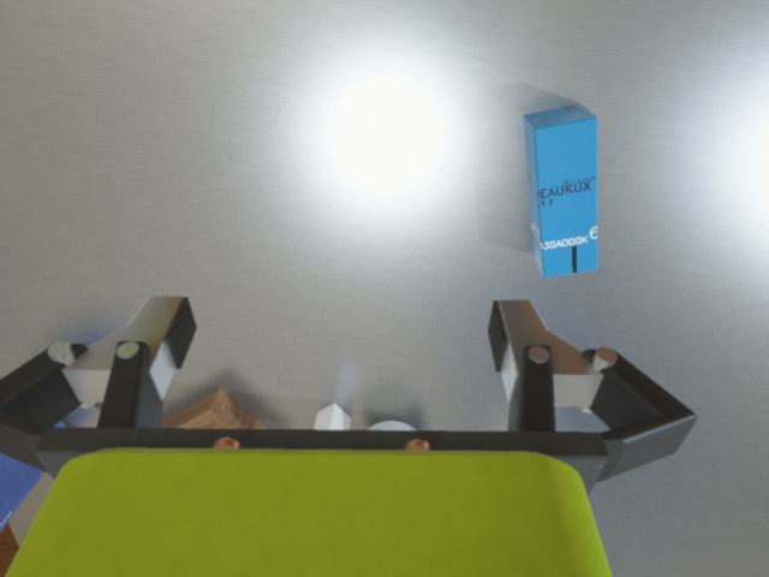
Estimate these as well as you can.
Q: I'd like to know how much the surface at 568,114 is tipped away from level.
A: 90 degrees
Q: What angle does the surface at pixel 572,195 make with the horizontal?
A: 0 degrees
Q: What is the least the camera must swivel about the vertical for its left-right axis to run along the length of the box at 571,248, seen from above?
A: 78 degrees
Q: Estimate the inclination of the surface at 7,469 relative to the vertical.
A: 0 degrees
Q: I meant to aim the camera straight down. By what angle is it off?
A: 31 degrees
